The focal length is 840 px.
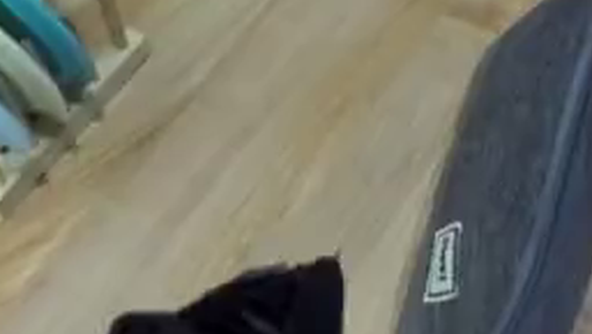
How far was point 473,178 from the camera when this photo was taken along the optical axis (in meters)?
0.395

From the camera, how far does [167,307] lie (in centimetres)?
41.9

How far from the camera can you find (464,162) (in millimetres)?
411

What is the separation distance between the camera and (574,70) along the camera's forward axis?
0.385 m

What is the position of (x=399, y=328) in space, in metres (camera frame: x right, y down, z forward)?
(0.051, 0.078, 0.401)

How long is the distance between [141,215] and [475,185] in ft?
0.574

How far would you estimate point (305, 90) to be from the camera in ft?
1.593

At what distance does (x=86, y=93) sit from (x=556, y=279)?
26.5cm

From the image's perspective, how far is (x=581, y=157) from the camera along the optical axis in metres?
0.378

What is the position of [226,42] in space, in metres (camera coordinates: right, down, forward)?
(-0.040, -0.073, 0.503)

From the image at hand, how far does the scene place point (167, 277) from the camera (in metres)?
0.428

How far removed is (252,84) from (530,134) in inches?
6.95

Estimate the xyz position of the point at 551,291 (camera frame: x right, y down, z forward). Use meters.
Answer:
(0.111, 0.054, 0.354)

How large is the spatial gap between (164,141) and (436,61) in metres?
0.166

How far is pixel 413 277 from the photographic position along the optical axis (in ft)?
1.339

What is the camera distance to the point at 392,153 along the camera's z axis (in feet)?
1.528

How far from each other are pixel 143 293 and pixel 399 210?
14.0 cm

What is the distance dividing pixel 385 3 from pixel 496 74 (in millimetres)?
110
